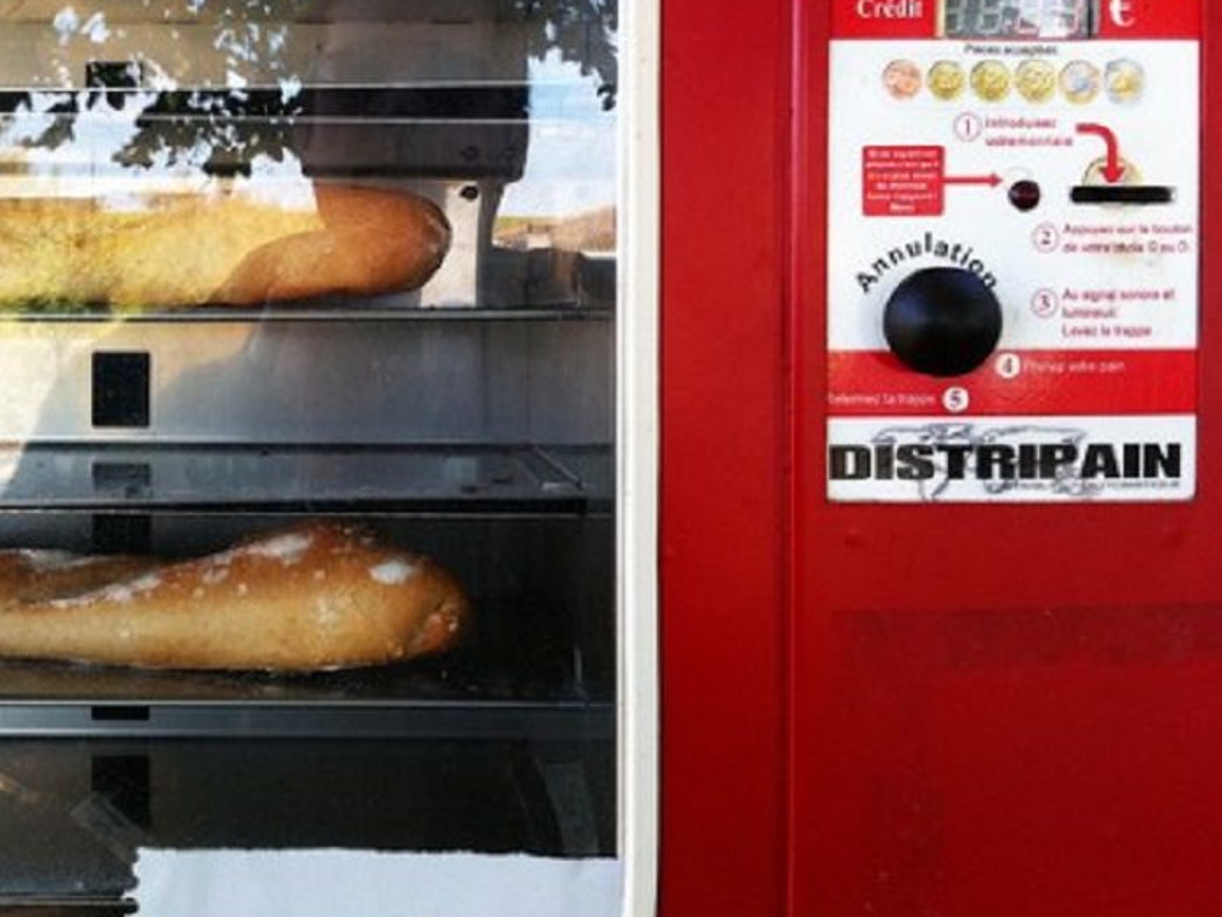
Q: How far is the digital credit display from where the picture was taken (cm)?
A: ~113.1 centimetres.
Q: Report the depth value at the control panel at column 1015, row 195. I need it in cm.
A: ~112.7 centimetres.
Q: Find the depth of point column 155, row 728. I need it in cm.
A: ~141.5 centimetres.
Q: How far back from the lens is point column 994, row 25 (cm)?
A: ~112.9 centimetres.
